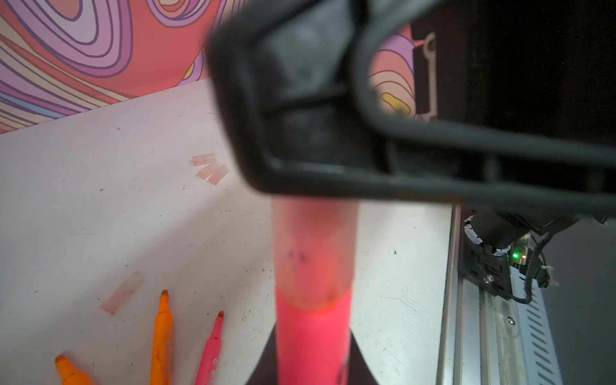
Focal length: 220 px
Operator: Does the camera see the pink pen at pixel column 313, row 336 at a greater distance than pixel column 392, row 290? True or false?
Robot: False.
Operator: i need the depth for pixel column 477, row 340
[inches] Digits only.
Robot: 10.3
Operator: closest to cam between pixel column 214, row 274 and pixel column 122, row 189?
Robot: pixel column 214, row 274
Operator: How much distance lies between the pink pen at pixel column 313, row 336 and pixel column 97, row 203, point to point? [inches] Digits only.
Robot: 15.1
Operator: How far off is pixel column 438, row 321 from whoever took this picture? [inches] Digits only.
Robot: 10.7
Operator: how far away is pixel column 97, row 203 from the camera in this shot
[inches] Digits only.
Robot: 11.8
